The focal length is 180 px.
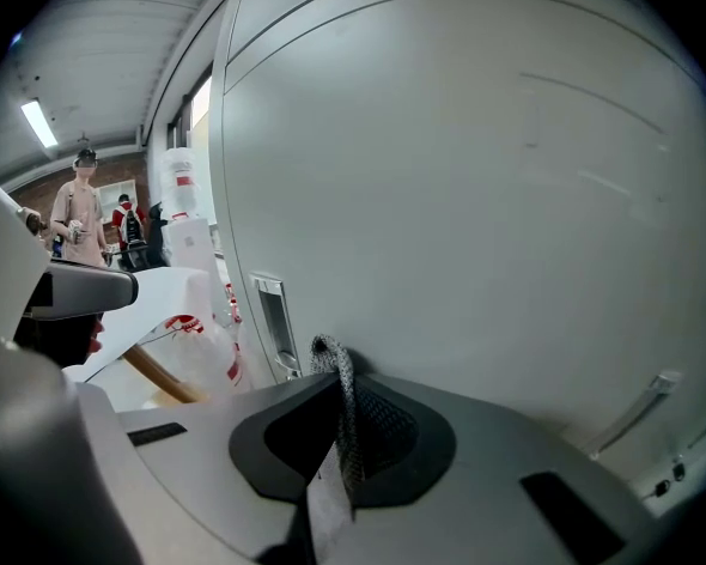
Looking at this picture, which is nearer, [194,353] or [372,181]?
[372,181]

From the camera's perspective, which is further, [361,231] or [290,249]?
[290,249]

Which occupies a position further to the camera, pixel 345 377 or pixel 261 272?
pixel 261 272

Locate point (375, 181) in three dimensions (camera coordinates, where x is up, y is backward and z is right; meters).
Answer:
(0.039, -0.064, 0.009)

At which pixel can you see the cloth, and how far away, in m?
(327, 353), 0.113 m

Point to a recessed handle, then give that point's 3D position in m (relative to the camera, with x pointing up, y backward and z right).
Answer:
(275, 320), at (-0.031, -0.139, -0.063)

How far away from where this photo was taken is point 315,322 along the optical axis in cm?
11.5

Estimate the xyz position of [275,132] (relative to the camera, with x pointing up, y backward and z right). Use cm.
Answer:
(8.0, -7.5, -4.1)

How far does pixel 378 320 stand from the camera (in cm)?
8.9

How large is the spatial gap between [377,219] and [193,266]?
1.38 m

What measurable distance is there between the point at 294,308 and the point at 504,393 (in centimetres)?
13.4

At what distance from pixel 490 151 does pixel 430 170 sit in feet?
0.07

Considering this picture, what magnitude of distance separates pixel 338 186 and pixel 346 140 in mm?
19

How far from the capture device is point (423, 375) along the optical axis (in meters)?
0.09

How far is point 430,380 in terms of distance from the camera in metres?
0.09

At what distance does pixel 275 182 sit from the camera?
0.09m

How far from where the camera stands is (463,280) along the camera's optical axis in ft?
0.20

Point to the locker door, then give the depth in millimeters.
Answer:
(486, 176), 45 millimeters

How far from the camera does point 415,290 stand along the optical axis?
7.3cm

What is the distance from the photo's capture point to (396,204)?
6.4 centimetres
